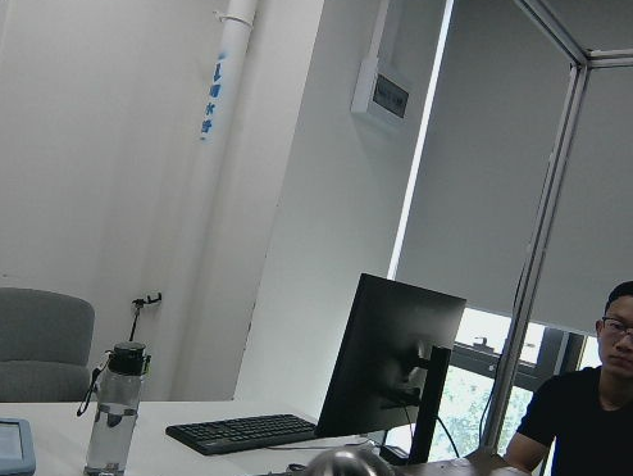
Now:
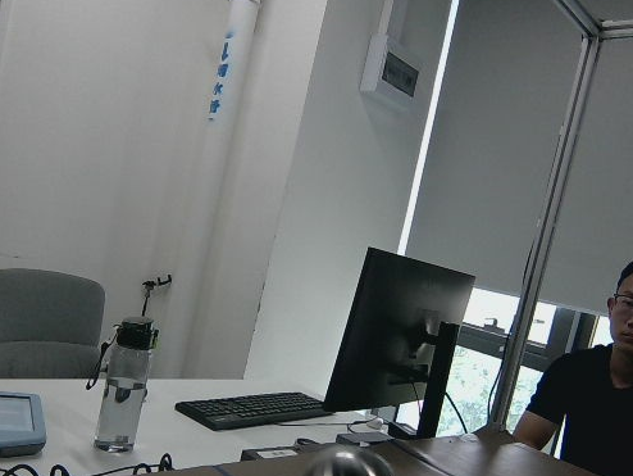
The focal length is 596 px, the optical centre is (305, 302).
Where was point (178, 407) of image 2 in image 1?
[169, 431]
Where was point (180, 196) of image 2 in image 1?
[171, 215]
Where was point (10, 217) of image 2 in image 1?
[0, 235]
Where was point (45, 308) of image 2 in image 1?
[34, 327]
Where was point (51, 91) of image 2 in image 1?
[43, 110]
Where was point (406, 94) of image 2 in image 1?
[397, 115]
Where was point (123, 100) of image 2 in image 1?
[115, 119]
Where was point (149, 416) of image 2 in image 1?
[139, 440]
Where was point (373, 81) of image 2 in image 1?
[364, 102]
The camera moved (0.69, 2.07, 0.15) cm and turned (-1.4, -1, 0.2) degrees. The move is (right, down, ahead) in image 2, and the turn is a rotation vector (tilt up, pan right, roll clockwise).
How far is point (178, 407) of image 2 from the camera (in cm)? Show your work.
Match in image 1: (169, 431)
Lens distortion: small
Corrected for the turn = (169, 431) rotated by (1.4, 1, -0.2) degrees = (181, 416)
Parallax in y = 416 - 407 = 9 px, too small to triangulate
Estimated depth: about 133.0 cm
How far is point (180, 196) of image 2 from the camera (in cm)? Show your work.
Match in image 1: (171, 215)
Lens distortion: small
Corrected for the turn = (171, 215) rotated by (1.4, 1, -0.2) degrees = (181, 201)
Parallax in y = 201 - 196 = 5 px, too small to triangulate
Estimated depth: about 282.9 cm
